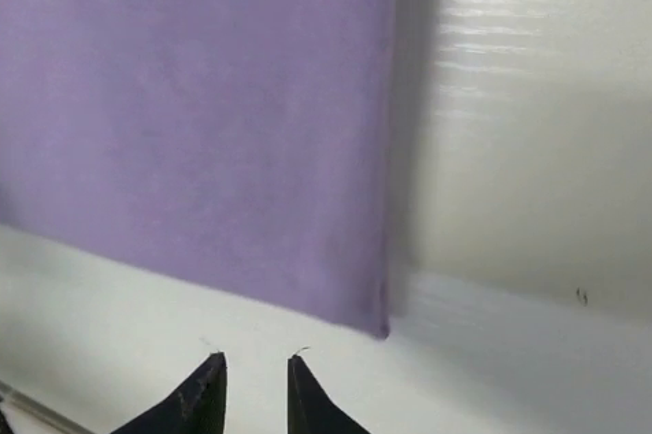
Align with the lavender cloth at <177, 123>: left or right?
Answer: left
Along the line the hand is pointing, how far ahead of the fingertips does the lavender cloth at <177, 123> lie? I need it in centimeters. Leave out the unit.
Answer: 7.2
